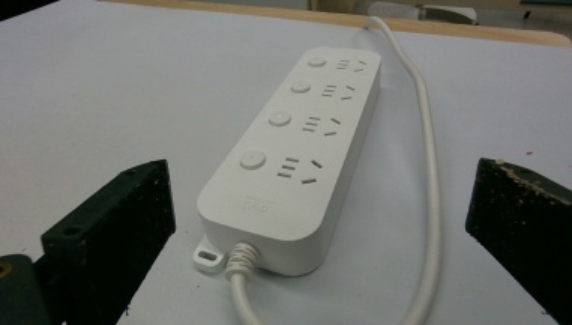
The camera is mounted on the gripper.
The camera is separated from pixel x=376, y=322 by 14.7cm.
From the viewpoint of this photo, the power strip at x=296, y=157 is 19.0cm away.
Between pixel x=186, y=20 and pixel x=204, y=279, the one more in the foreground is pixel x=204, y=279.
Pixel x=343, y=163 and pixel x=449, y=300 differ in depth, and the closer of them is pixel x=449, y=300.
